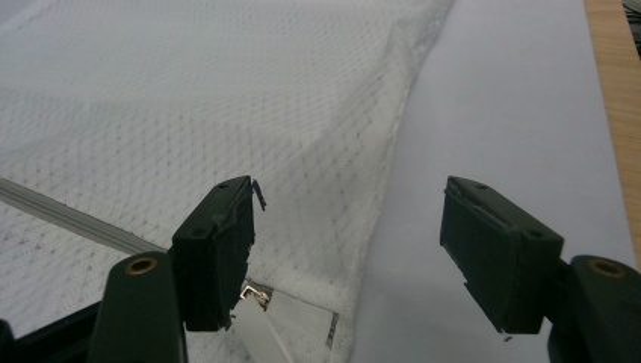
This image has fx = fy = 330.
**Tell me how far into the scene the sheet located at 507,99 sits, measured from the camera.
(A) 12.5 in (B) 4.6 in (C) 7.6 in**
C

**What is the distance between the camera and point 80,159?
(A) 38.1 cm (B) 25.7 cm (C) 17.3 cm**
C

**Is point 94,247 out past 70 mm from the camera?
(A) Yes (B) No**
A

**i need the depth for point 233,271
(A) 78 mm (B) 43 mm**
A

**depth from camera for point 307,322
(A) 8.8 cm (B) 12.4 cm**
B

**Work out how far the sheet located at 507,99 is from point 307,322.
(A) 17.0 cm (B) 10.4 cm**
A

